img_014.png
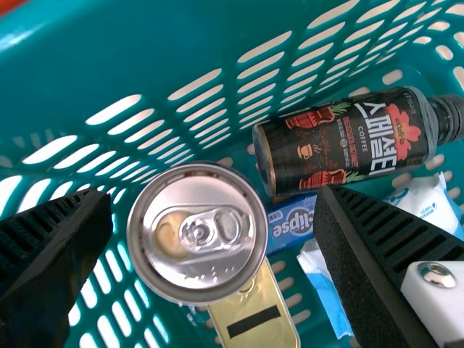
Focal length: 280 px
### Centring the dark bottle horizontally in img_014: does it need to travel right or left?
Left

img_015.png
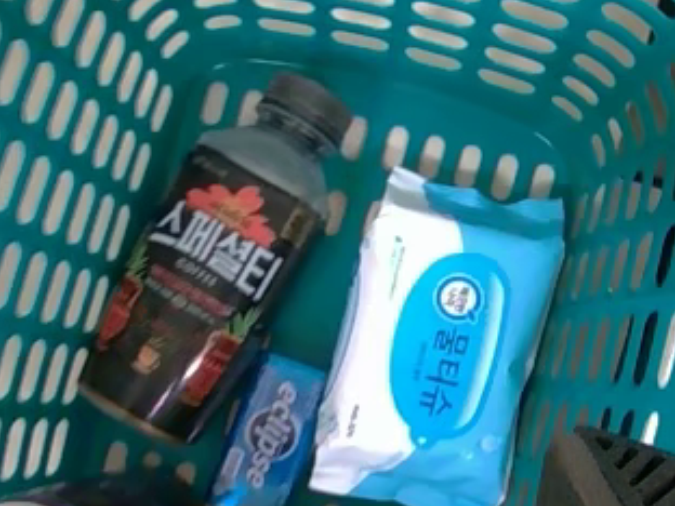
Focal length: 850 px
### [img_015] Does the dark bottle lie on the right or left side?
Left

